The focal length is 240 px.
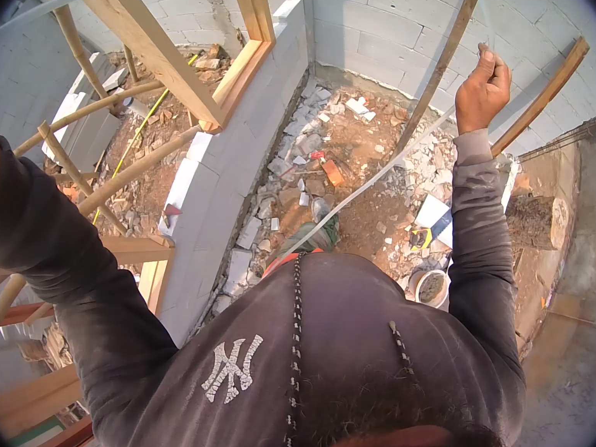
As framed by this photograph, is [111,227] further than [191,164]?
Yes

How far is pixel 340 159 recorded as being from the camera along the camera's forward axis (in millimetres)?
1490

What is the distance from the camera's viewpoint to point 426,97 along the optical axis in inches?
30.90

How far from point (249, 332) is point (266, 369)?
0.182 ft

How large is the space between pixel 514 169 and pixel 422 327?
1961 mm

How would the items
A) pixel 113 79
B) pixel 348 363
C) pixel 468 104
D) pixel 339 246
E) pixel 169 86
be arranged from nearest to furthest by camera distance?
1. pixel 348 363
2. pixel 468 104
3. pixel 169 86
4. pixel 339 246
5. pixel 113 79

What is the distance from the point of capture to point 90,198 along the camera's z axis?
0.50 meters

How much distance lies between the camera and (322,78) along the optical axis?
61.42 inches

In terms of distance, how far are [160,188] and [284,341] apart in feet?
5.40

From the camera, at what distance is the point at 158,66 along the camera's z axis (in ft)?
1.36

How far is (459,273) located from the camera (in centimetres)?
32.7

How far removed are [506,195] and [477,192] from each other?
5.248 ft

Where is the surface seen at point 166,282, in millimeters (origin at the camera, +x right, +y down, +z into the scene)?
(-488, 218, 764)

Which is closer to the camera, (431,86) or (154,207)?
(431,86)

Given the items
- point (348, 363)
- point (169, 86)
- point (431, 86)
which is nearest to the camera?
point (348, 363)

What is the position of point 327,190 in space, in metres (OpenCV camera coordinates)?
(0.180, -0.200, 1.421)

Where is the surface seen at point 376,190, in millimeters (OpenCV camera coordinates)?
(480, -206, 1393)

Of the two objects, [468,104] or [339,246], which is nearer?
[468,104]

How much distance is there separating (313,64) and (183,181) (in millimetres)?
1310

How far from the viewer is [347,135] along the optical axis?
153.6 cm

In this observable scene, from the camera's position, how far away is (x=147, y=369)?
16.8cm

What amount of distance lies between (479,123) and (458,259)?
230 millimetres

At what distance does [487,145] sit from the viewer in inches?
10.08
